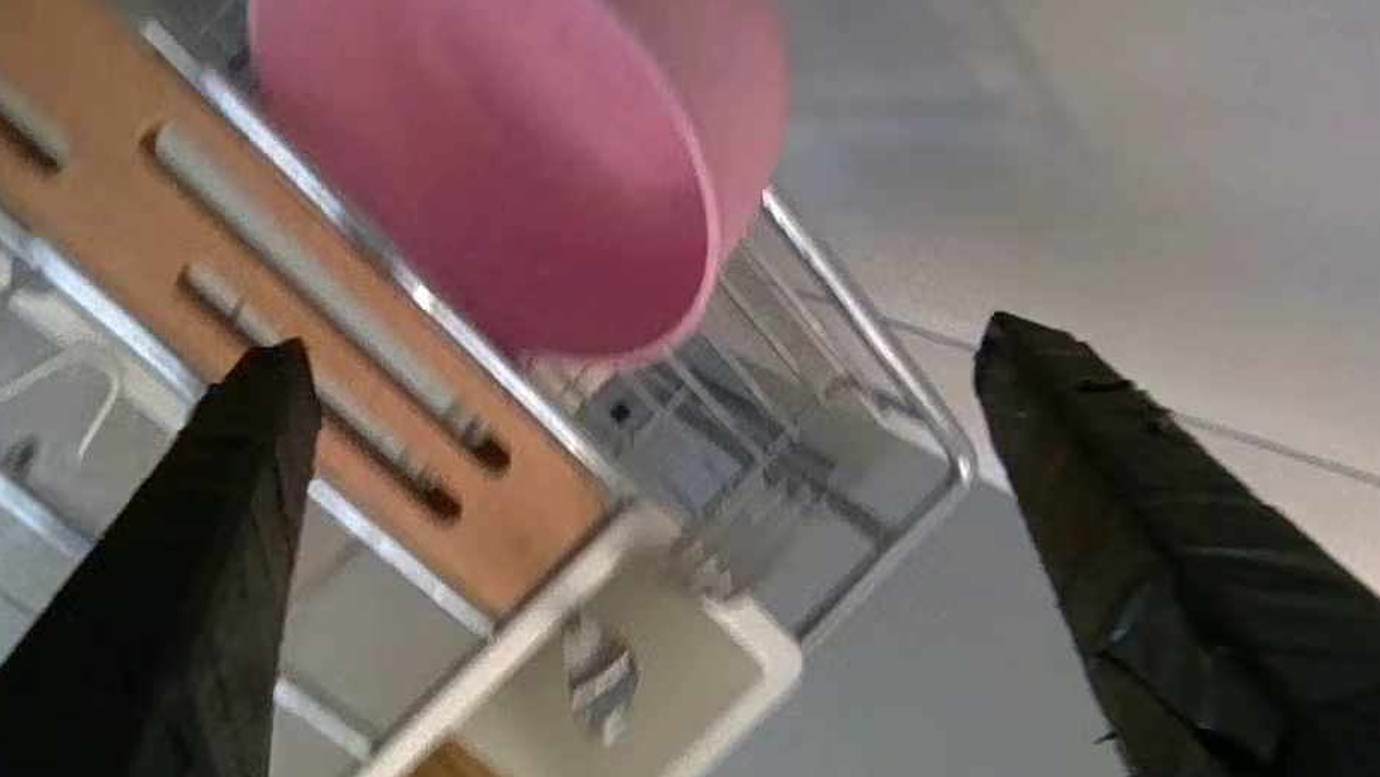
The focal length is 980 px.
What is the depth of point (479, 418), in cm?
24.2
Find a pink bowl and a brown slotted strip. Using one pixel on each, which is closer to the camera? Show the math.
Pink bowl: pixel (518, 35), depth: about 24.4 cm
Brown slotted strip: pixel (111, 211), depth: about 21.5 cm
Comparison: 21.5 < 24.4
Closer to the camera: brown slotted strip
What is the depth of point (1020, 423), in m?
0.12
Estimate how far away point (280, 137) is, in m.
0.22
